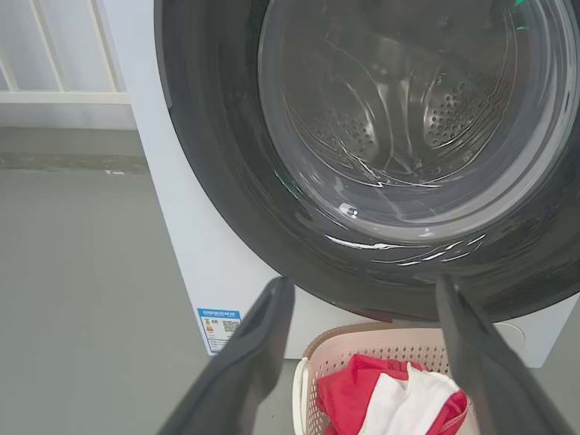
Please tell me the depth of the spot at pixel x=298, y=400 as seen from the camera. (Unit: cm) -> The spot at pixel x=298, y=400 sits about 42.2 centimetres away.
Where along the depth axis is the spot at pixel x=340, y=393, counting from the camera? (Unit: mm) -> 464 millimetres.
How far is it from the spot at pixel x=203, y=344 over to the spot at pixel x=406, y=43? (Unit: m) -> About 0.583 metres.
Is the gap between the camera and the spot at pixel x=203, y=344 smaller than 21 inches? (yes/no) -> No
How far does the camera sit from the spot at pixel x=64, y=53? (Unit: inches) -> 47.7 inches or so.
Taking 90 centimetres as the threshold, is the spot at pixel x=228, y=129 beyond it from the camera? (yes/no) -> No
